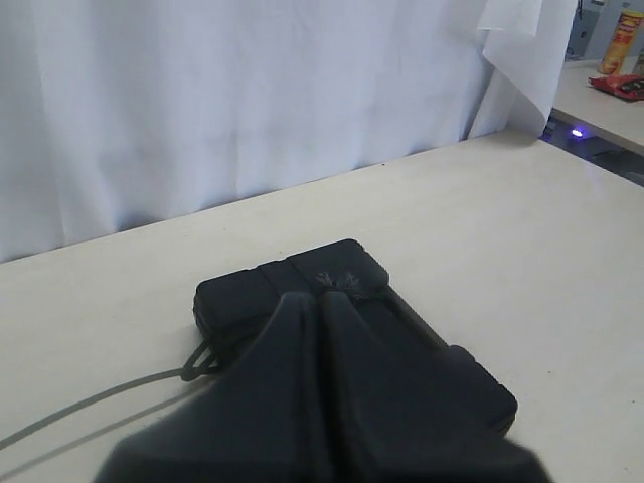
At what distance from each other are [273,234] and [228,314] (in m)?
0.240

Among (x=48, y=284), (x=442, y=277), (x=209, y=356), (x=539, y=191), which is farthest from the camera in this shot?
(x=539, y=191)

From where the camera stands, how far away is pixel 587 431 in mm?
497

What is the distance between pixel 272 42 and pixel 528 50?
0.565 m

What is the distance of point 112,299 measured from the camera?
575mm

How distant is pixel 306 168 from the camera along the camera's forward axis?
838mm

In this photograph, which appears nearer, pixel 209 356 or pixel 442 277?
pixel 209 356

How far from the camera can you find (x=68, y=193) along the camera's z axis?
2.008 ft

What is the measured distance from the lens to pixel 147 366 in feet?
1.646

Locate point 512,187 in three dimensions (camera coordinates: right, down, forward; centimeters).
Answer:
(35.7, -5.8, 92.3)

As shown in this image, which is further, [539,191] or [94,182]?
[539,191]

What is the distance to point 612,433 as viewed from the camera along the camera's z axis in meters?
0.498

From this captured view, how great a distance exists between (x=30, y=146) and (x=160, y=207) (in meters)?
0.188

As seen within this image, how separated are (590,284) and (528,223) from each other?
0.489 feet

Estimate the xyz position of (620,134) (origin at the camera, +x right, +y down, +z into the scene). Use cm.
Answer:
(74.3, -20.9, 124.0)

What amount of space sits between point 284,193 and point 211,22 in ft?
0.965

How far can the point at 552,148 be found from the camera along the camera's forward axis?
1.101 meters

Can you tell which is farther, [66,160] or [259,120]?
[259,120]

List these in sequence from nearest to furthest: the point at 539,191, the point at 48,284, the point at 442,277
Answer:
the point at 48,284 → the point at 442,277 → the point at 539,191

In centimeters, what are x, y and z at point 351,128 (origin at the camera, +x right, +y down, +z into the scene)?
(5.4, -15.7, 85.7)

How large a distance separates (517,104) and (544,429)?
0.796 metres

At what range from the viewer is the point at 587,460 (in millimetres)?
470

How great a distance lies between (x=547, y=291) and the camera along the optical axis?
677 mm
